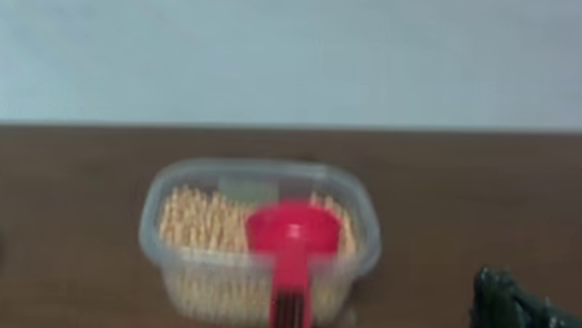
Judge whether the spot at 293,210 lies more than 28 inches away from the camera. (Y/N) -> N
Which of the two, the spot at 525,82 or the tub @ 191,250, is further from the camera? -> The spot at 525,82 is further away.
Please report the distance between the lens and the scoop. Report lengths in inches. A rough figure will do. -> Maybe 13 inches.
